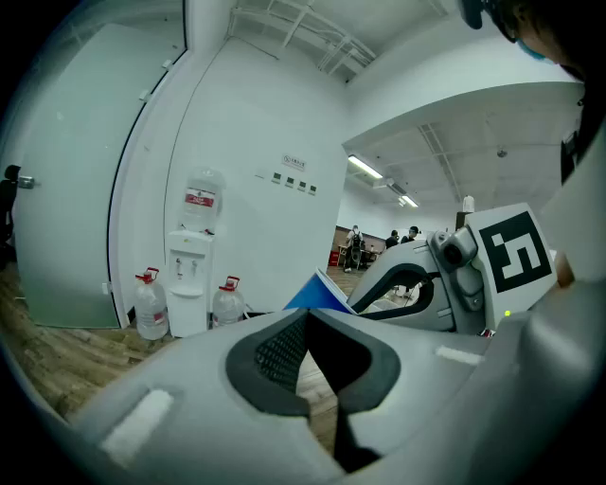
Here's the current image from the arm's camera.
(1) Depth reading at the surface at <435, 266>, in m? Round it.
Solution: 0.1 meters
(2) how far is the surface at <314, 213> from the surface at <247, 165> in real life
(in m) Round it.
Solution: 0.8 meters
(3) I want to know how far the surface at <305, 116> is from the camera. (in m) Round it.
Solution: 1.2 meters
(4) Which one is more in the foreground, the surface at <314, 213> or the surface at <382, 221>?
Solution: the surface at <314, 213>
